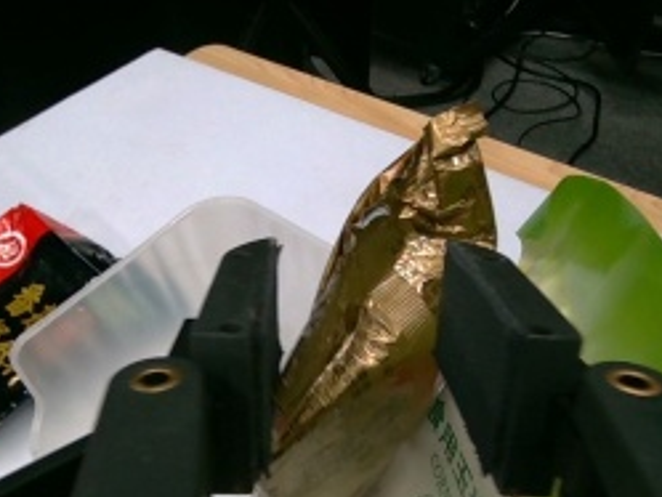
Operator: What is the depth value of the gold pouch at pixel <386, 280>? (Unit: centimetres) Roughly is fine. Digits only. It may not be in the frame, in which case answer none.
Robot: 12
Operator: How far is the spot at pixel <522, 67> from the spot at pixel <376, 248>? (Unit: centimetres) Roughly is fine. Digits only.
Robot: 184
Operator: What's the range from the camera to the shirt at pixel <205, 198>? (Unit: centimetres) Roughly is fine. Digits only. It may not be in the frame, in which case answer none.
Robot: none
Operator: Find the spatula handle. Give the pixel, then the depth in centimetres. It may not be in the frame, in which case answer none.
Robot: none
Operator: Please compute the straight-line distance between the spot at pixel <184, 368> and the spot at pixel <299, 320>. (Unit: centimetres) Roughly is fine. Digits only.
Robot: 23
